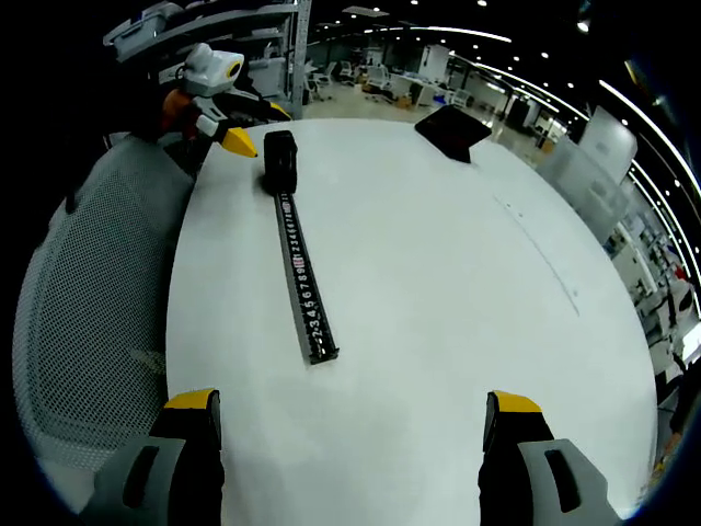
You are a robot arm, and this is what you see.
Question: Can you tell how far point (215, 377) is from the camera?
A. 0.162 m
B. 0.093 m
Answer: A

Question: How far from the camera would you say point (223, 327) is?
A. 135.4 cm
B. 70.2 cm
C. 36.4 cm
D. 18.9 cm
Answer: D

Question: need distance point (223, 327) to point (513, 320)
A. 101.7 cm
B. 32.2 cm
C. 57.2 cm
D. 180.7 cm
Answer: B

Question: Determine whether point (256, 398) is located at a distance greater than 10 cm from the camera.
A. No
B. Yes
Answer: B

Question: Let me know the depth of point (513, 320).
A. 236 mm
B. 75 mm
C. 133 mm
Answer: A

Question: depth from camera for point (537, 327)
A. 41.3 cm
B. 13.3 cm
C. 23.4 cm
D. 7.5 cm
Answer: C

